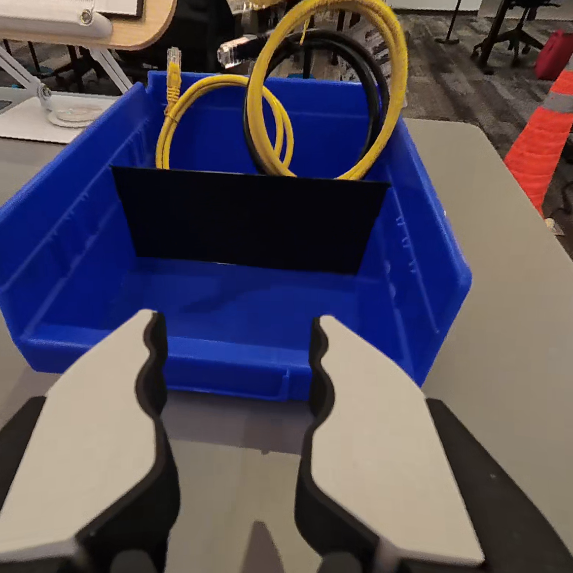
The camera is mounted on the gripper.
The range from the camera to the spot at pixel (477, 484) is 0.071 m.
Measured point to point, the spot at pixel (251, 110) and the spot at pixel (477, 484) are 0.248 m apart.
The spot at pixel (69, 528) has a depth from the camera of 0.054 m.
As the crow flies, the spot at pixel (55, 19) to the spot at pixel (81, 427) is 0.467 m.
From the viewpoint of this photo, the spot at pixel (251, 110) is 0.267 m away.
